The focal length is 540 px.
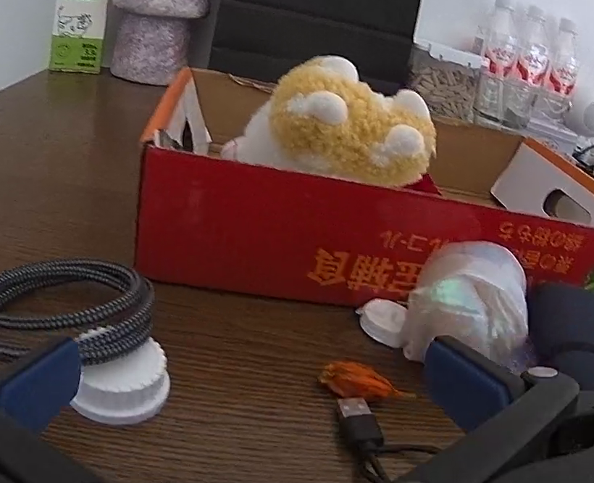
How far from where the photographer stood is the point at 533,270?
28.4 centimetres

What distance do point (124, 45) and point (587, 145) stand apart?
737mm

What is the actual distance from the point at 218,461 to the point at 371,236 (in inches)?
5.18

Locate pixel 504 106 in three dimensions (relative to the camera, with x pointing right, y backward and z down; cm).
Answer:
(29.2, -70.0, -18.3)

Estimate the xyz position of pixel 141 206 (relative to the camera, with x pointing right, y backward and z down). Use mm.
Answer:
(-72, -245, -16)

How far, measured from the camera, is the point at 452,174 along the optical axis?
1.640 ft

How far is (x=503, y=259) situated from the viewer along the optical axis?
9.24 inches

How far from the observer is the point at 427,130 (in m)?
0.312

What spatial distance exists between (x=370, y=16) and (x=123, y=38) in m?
0.323

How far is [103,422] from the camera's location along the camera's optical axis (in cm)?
17.9

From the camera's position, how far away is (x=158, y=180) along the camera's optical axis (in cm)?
23.8

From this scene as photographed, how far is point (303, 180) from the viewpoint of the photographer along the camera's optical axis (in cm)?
24.3

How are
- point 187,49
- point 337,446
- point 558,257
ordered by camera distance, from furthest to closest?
point 187,49 > point 558,257 > point 337,446

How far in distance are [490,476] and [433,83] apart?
685 millimetres

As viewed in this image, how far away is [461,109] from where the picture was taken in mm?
704

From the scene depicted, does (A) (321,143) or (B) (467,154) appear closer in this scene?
(A) (321,143)

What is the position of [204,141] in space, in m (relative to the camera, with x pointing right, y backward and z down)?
(-0.075, -0.433, -0.081)

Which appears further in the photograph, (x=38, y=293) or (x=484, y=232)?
(x=484, y=232)

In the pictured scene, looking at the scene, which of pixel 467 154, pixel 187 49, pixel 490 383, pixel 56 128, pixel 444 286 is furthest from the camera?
pixel 187 49

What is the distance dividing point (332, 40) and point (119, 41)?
0.281 m

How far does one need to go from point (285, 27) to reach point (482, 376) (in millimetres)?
611

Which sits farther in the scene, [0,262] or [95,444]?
[0,262]

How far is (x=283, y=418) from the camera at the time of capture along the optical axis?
0.205 m
